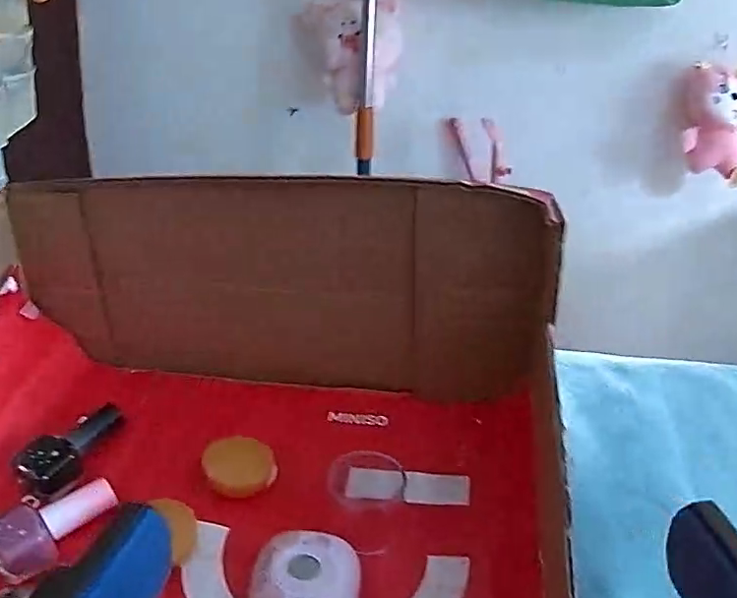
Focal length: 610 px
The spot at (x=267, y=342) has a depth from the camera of 36.7 cm.
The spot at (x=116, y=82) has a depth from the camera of 125.4 cm.
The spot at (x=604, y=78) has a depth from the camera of 108.5 cm.
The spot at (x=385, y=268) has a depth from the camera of 32.9 cm.
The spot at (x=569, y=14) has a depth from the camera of 103.7 cm.
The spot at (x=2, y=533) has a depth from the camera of 24.0 cm.
